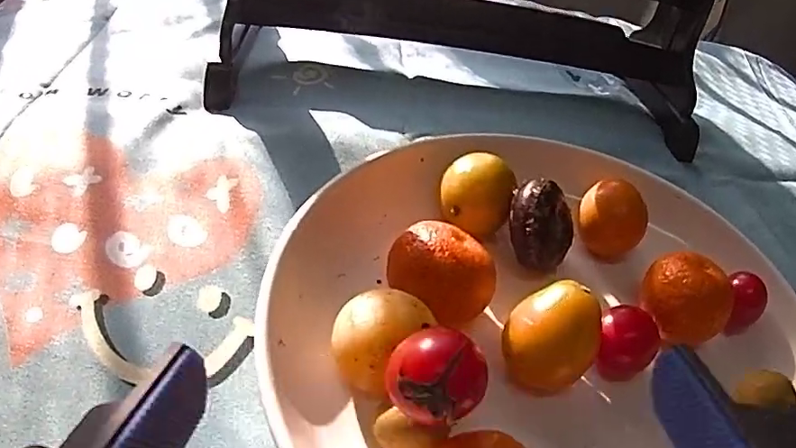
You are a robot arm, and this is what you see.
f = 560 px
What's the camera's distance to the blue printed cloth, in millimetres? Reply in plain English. Close to 240 millimetres.
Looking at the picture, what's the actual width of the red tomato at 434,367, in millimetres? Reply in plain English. Somewhere near 30 millimetres.
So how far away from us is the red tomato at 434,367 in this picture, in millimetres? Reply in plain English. Around 156 millimetres.
